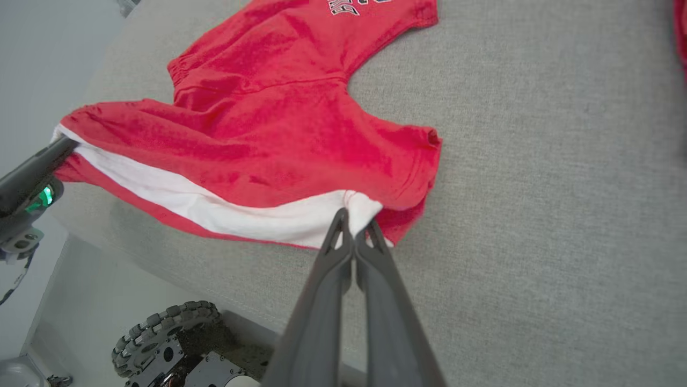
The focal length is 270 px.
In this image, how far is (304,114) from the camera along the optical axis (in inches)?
9.25

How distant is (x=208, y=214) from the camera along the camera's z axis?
0.175m

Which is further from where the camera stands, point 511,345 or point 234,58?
point 234,58

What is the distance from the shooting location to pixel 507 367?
0.158 meters

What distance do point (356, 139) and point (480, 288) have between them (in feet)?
0.442

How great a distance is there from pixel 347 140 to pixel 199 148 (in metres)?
0.127

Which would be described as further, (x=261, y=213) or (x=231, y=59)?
(x=231, y=59)

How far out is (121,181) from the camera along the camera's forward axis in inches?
7.99

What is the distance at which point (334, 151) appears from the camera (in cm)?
21.4

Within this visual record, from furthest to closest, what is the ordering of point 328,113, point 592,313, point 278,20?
point 278,20 > point 328,113 > point 592,313

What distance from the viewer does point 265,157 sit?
0.226 metres

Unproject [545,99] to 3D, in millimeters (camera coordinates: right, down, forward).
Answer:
(142, -65, 181)

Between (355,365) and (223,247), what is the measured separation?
0.490ft

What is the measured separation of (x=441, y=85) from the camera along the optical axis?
8.14 inches

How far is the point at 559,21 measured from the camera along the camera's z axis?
0.195 meters

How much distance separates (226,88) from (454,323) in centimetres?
28.9

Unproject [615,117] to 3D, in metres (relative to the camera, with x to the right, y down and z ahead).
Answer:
(0.178, -0.049, 0.165)

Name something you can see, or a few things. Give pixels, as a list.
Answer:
- leg hem (356, 207)
